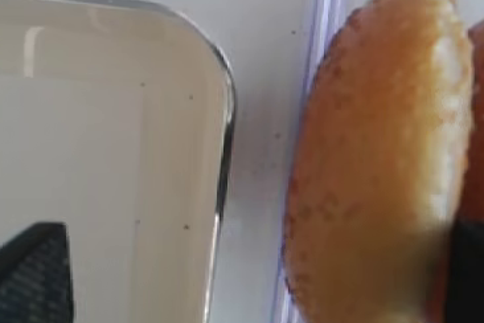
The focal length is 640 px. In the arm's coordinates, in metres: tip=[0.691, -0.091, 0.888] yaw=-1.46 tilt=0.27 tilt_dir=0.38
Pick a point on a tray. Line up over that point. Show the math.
Tray: pixel (212, 230)
Going straight down, the gripper lands at: (276, 175)
Gap right in the picture: about -0.021 m
Gap up in the picture: about -0.019 m
Picture right, in the arm's axes = (cos(yaw), sin(yaw)) = (cos(-1.46), sin(-1.46)) = (0.111, -0.994)
Picture up, in the arm's axes = (-sin(yaw), cos(yaw)) = (0.994, 0.111)
Move = gap right * picture right + gap up * picture up = -0.021 * (0.111, -0.994) + (-0.019) * (0.994, 0.111) = (-0.021, 0.019) m
Goal = tip + move = (0.691, -0.091) + (-0.021, 0.019) = (0.670, -0.072) m
Distance to move = sqrt((-0.021)^2 + 0.019^2) = 0.028 m
Lined up before the move (within 0.02 m)? 0.028 >= 0.02, so no
